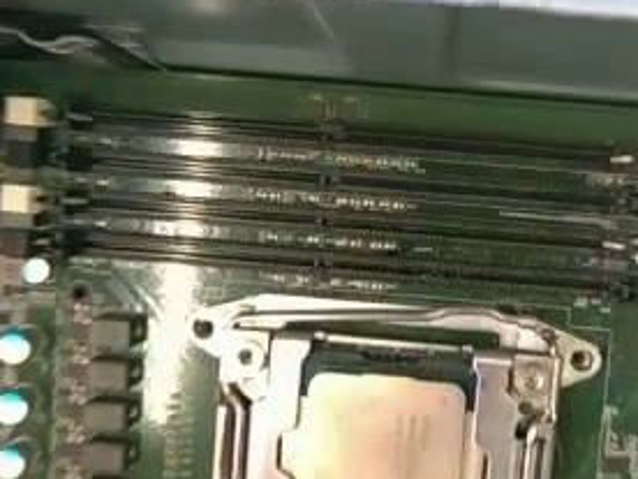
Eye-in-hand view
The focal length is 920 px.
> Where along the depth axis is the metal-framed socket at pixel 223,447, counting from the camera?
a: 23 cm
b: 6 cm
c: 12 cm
a
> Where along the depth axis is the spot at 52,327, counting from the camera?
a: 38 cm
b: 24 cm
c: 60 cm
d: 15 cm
b
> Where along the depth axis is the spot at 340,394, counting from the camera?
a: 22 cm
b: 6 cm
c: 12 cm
a
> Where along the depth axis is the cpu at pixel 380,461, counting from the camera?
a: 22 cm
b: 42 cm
a
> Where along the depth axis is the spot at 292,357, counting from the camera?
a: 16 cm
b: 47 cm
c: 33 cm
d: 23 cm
d
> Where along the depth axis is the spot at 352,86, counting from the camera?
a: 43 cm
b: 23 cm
b
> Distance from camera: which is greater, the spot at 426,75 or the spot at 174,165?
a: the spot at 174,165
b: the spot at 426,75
a
